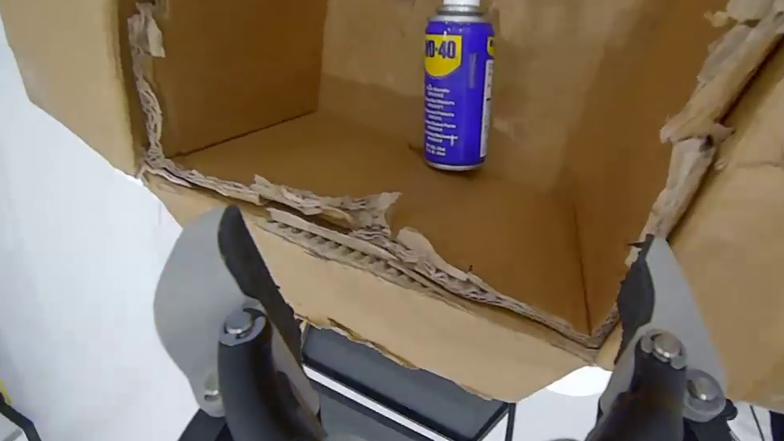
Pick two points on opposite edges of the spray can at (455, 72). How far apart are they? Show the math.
True size: about 4.2 cm
Edge pixels: (425, 72), (492, 73)
Size in the image = sqrt((492 - 425)^2 + (73 - 72)^2) = 67 px
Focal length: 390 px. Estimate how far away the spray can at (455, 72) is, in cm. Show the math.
Distance = focal length * true size / size in the image = 390 * 4.2 / 67 = 24.4 cm
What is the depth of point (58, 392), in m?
2.291
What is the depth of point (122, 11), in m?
0.154
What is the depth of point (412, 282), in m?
0.183
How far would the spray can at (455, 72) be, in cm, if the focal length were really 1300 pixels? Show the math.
Distance = focal length * true size / size in the image = 1300 * 4.2 / 67 = 81.5 cm
